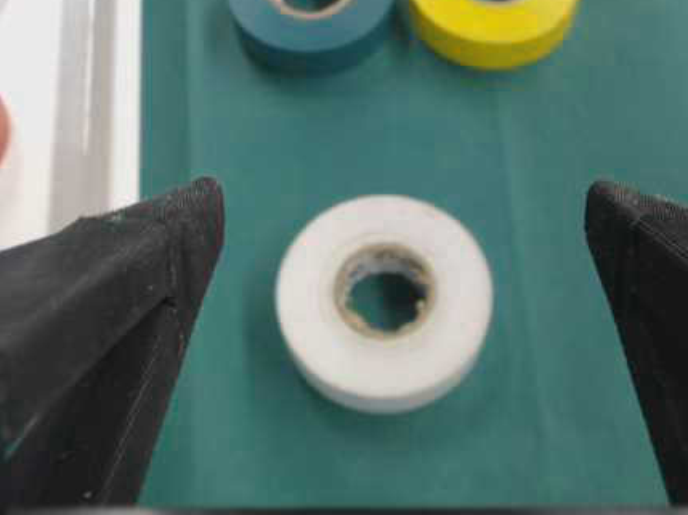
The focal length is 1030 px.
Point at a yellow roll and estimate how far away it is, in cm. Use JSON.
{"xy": [475, 31], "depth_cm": 43.0}
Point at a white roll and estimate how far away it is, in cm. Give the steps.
Position in the image: (371, 369)
Edges: (384, 196), (384, 413)
Size in the image = 413 - 196 = 217 px
Real size ≈ 8.1 cm
Depth = focal length * real size / size in the image = 1030 * 8.1 / 217 = 38.4 cm
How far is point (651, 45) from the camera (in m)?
0.453
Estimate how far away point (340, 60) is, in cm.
43.3
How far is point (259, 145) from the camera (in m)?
0.423
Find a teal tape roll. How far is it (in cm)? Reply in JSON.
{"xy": [318, 36], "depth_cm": 42.7}
